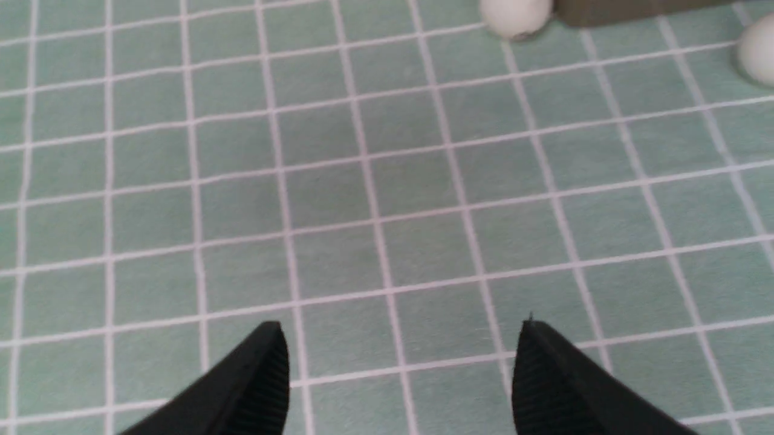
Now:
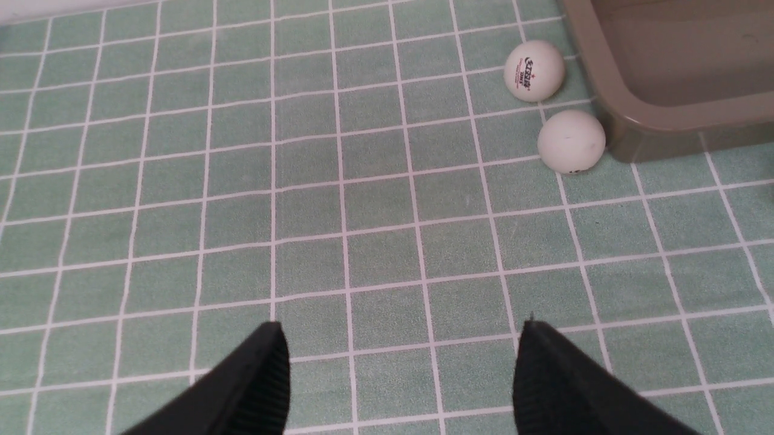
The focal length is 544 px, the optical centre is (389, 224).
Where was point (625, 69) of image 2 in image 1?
out of view
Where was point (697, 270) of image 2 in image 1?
[651, 137]
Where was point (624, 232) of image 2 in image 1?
[575, 101]
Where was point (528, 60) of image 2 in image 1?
out of view
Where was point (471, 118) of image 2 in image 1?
out of view
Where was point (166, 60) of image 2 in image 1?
out of view
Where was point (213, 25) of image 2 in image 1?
out of view
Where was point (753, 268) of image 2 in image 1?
[710, 132]
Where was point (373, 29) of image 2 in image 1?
out of view
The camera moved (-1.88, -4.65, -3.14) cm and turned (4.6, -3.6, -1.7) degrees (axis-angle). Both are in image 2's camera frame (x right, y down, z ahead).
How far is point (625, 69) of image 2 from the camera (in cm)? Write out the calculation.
Match in image 1: out of view, so can't triangulate
Depth by eye ≈ 38.7 cm
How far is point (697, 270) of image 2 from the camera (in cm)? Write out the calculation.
Match in image 1: (651, 137)
Lens distortion: small
Corrected for the turn = (651, 137) rotated by (-4.6, 3.6, 1.7) degrees = (694, 188)
Shift in y = 188 − 270 = -82 px
Pixels from centre = 188 − 224 = -36 px
Depth = (focal length × move down − pixels from centre × move ahead) / shift = (544 × (-4.65) − (-36) × (-3.14)) / (-82) = (-2529.6 − 113.04) / (-82) = -2642.64 / (-82) = 32.2 cm
